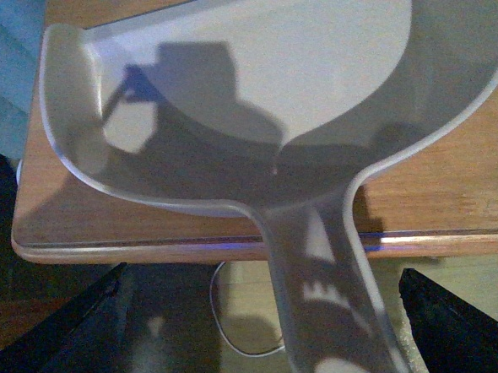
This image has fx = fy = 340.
Quick check: fingertips to the pale pinkish-grey plastic dustpan at (220, 76), along the approach axis, how far?
Answer: 5.5 inches
Gripper needs to go left or right to reach the pale pinkish-grey plastic dustpan at (220, 76)?
Answer: left
